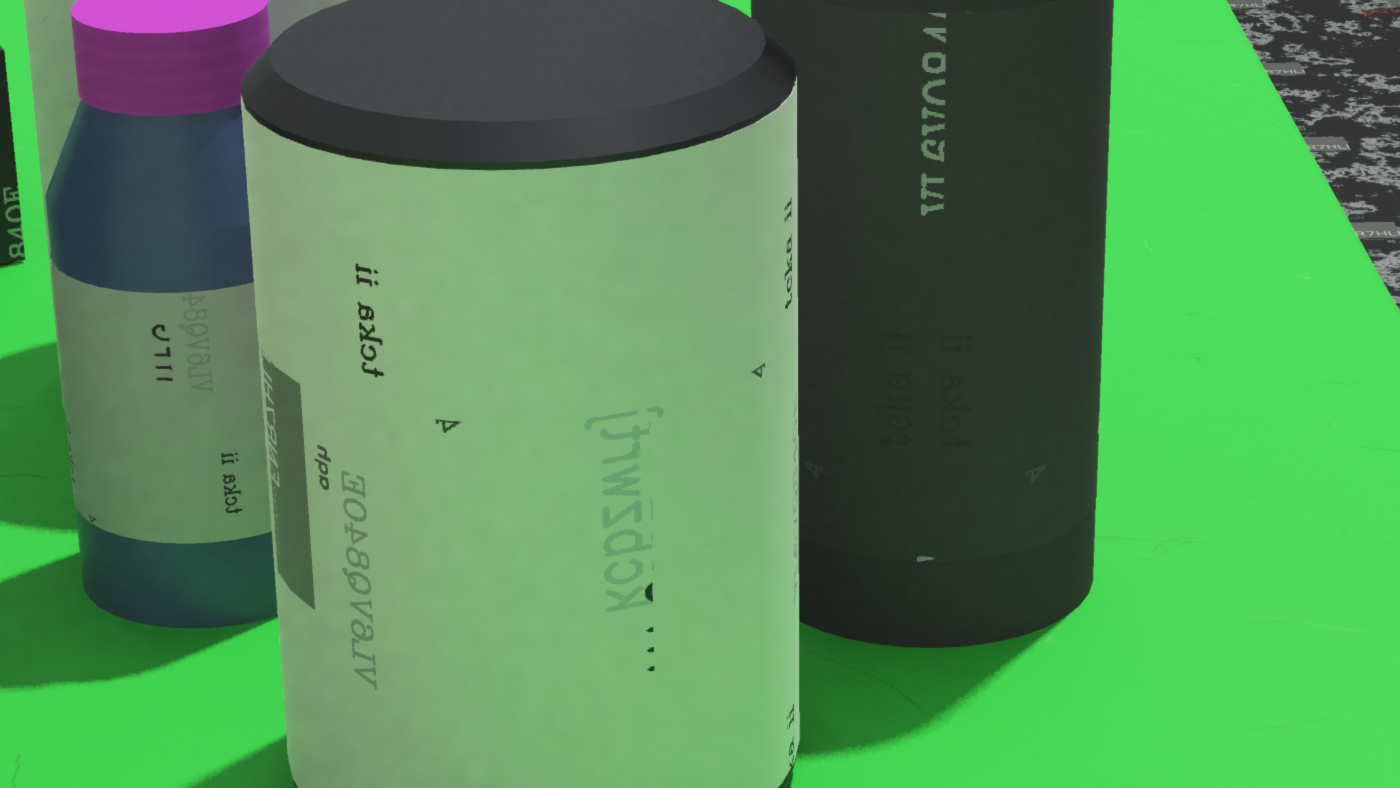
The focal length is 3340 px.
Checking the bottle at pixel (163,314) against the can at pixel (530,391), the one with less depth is the can.
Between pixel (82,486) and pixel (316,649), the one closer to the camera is pixel (316,649).
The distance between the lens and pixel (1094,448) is 52.8cm.
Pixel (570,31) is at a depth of 45.0cm.
